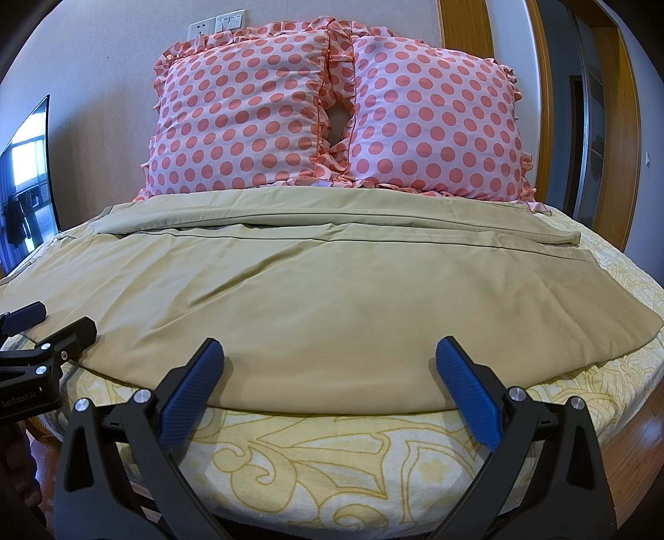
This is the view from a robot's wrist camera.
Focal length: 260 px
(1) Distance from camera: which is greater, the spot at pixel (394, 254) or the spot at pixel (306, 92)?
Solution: the spot at pixel (306, 92)
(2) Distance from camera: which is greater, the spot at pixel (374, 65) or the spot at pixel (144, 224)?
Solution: the spot at pixel (374, 65)
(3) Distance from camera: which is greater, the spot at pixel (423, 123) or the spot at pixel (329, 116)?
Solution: the spot at pixel (329, 116)
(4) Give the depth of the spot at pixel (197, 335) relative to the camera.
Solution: 118 mm
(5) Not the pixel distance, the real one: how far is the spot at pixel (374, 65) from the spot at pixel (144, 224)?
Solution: 495 mm
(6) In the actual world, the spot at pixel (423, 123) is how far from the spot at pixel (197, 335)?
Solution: 456 mm
